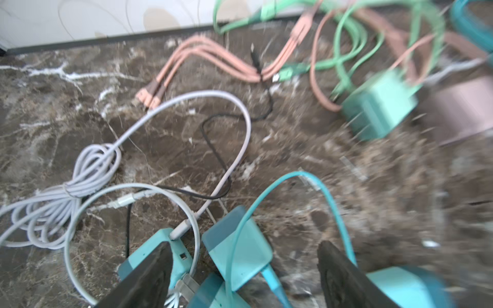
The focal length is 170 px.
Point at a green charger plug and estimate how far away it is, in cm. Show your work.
Position in the image: (380, 103)
Opposite edges: (360, 86), (396, 125)
Apparent size = sqrt((396 - 360)^2 + (125 - 86)^2) = 53 px
Actual size: about 4.3 cm
Depth = focal length * actual size / apparent size = 170 * 4.3 / 53 = 13.8 cm
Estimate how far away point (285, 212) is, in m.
0.161
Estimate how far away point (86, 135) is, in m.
0.213
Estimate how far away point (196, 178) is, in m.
0.180
